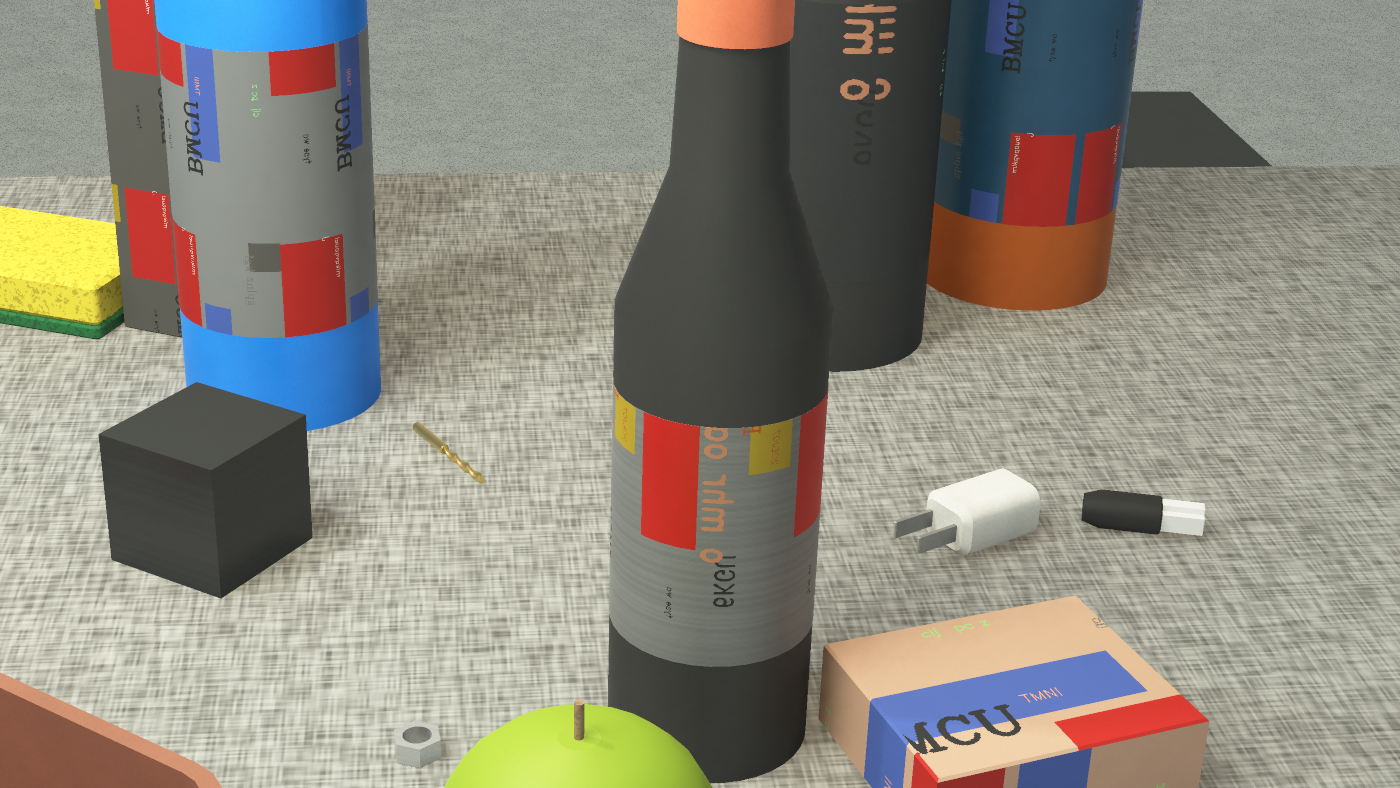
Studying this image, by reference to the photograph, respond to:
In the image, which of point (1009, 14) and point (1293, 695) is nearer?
point (1293, 695)

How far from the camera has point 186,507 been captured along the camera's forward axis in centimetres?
67.1

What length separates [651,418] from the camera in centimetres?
55.4

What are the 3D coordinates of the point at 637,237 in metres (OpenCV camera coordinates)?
(-0.030, -0.075, 0.987)

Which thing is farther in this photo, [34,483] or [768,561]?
[34,483]

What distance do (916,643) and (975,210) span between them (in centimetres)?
33.6

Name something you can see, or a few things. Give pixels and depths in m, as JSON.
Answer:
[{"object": "charger", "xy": [975, 514], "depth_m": 0.713}, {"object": "nut", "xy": [417, 744], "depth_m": 0.598}]

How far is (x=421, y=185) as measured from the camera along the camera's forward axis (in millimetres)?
1042

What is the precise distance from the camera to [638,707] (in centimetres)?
59.6

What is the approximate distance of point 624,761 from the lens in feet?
1.620

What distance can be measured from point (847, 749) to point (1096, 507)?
0.568 ft

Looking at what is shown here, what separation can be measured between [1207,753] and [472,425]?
1.037 ft

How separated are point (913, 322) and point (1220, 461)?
0.474ft

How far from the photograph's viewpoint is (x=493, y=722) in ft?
2.039

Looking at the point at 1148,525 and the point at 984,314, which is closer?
the point at 1148,525

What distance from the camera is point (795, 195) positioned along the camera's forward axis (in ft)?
1.797

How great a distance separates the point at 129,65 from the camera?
0.819 metres

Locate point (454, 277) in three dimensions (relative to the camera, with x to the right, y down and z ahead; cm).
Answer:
(-11.1, -5.3, 93.5)
